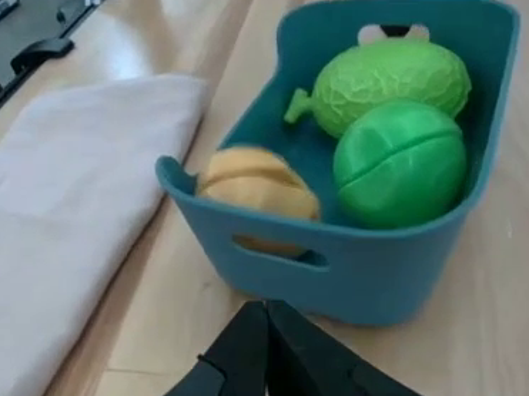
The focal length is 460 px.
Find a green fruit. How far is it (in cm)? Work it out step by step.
Location: (391, 69)
Edge pixels: (291, 101), (464, 69)
Apparent span = √((464 − 291)² + (101 − 69)²) = 176 px
True span ≈ 8.0 cm
Depth = focal length × true span / apparent span = 460 × 8.0 / 176 = 20.9 cm
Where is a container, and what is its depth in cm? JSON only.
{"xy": [362, 278], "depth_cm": 13.9}
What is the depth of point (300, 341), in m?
0.081
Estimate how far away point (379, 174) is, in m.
0.169
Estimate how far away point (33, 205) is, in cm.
24.4
